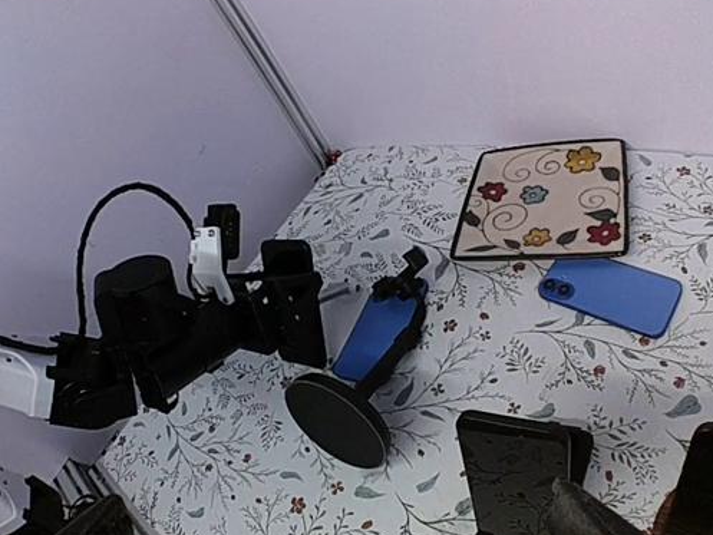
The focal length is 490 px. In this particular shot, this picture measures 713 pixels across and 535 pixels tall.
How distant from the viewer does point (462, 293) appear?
55.0 centimetres

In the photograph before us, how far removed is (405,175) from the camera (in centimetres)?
76.9

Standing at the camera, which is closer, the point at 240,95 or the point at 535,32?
the point at 535,32

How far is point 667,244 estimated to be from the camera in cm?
45.5

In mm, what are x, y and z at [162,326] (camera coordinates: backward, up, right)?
(-376, -48, -158)

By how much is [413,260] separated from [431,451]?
202 mm

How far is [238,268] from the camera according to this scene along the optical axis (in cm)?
86.9

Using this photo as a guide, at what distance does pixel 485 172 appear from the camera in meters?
0.66

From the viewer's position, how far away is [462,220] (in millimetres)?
605

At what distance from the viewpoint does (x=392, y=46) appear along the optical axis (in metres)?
0.68

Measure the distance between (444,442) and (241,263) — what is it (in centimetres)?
55.2

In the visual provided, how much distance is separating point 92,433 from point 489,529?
2.117 ft

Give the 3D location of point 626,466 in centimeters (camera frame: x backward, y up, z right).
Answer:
(-33.6, -16.1, 22.2)

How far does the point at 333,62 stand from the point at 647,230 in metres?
0.55

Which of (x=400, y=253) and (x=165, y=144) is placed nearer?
(x=400, y=253)

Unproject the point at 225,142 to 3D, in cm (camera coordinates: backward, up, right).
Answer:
(-81.1, 21.8, -22.6)

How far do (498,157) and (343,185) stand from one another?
27.9cm

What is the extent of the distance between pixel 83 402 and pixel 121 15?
590 mm

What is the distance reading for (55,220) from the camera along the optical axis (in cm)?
61.4

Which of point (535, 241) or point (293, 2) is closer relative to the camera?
point (535, 241)

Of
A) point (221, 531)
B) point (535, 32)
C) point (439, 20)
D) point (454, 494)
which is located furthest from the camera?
point (439, 20)

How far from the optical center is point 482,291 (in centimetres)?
53.8

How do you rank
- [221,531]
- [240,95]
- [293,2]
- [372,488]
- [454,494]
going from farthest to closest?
[240,95], [293,2], [221,531], [372,488], [454,494]
